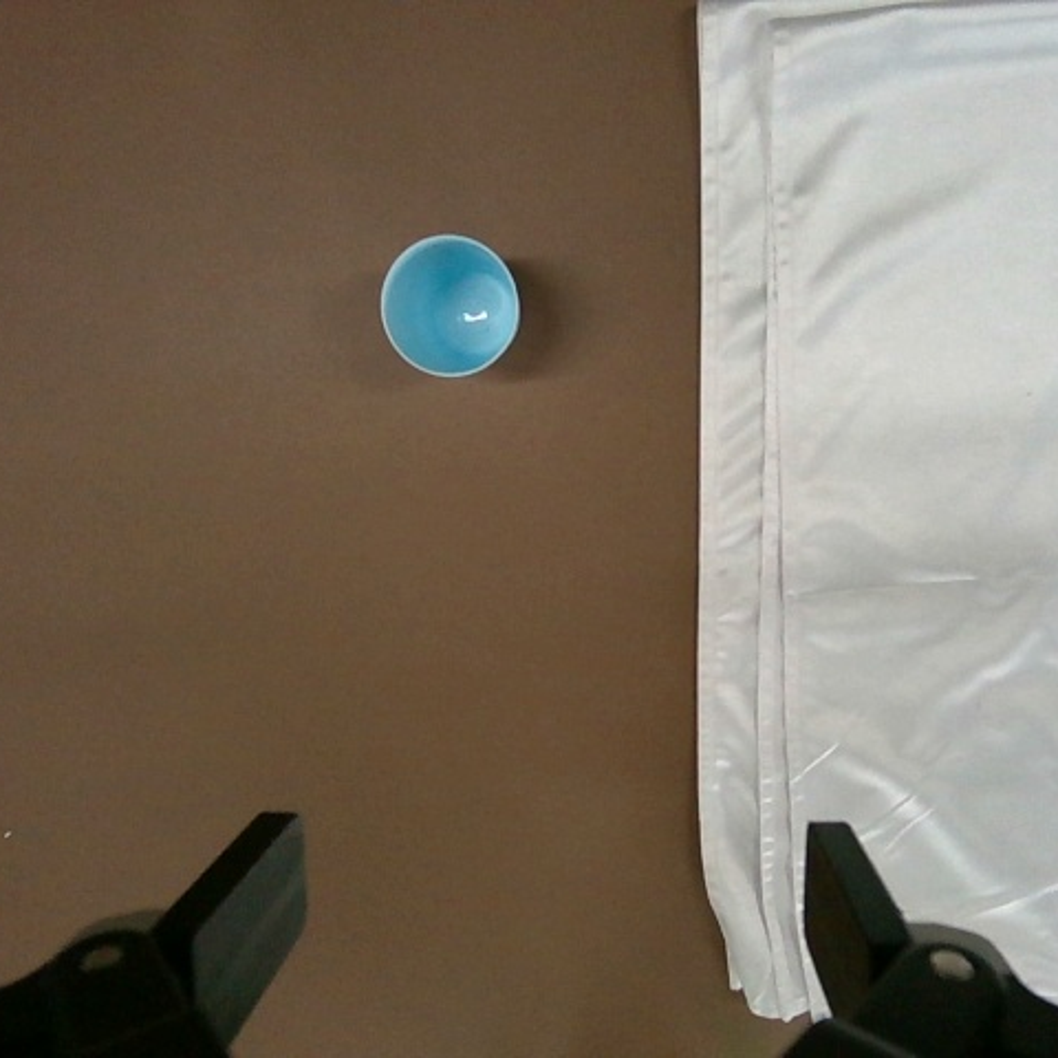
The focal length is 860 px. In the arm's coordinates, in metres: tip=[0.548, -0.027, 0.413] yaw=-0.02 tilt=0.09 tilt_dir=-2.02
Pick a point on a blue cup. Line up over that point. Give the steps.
Blue cup: at (450, 303)
Where the gripper would land: (618, 526)
Offset right in the image ~ -0.103 m
Offset up in the image ~ 0.147 m
Image right, in the arm's axes = (cos(yaw), sin(yaw)) = (cos(-0.02), sin(-0.02)) = (1.000, -0.020)
Image up, in the arm's axes = (-sin(yaw), cos(yaw)) = (0.020, 1.000)
Move = offset right * image right + offset up * image up = -0.103 * (1.000, -0.020) + 0.147 * (0.020, 1.000) = (-0.100, 0.149) m
Target = tip + move = (0.548, -0.027) + (-0.100, 0.149) = (0.448, 0.122) m
Length of the move = sqrt((-0.100)**2 + 0.149**2) = 0.179 m
Lined up to begin with (within 0.02 m)? 0.179 >= 0.02, so no
